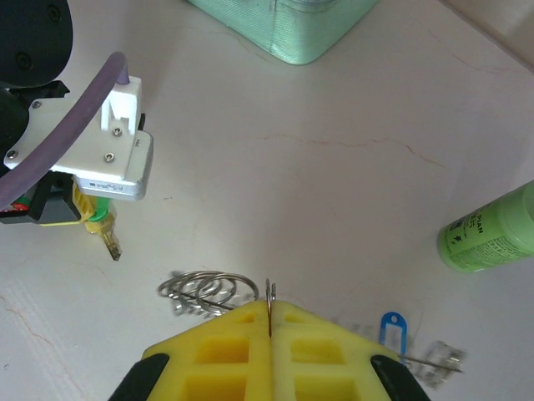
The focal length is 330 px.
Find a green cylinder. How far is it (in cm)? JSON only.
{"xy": [494, 236], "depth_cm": 25.1}
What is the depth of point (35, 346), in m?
0.257
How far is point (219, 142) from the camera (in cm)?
34.5
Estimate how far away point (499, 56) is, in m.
0.435
